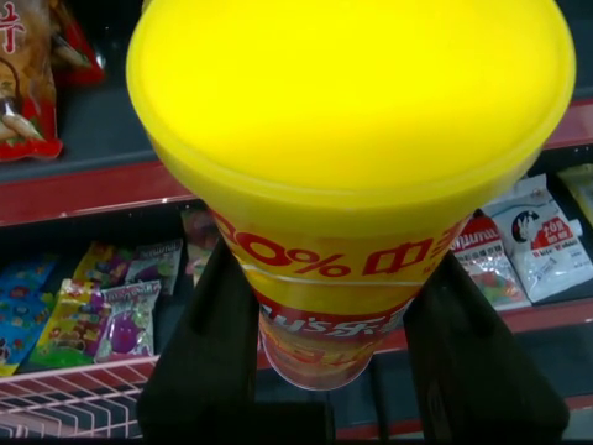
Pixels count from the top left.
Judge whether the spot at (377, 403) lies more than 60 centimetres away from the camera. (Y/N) Y
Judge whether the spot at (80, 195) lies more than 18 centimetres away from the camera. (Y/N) Y
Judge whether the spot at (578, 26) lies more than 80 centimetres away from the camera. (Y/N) N
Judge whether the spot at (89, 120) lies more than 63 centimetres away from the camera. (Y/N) N
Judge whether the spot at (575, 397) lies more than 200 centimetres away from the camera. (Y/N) N
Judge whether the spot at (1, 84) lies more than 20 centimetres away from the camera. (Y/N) Y
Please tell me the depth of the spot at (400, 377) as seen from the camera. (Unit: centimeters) 98.3
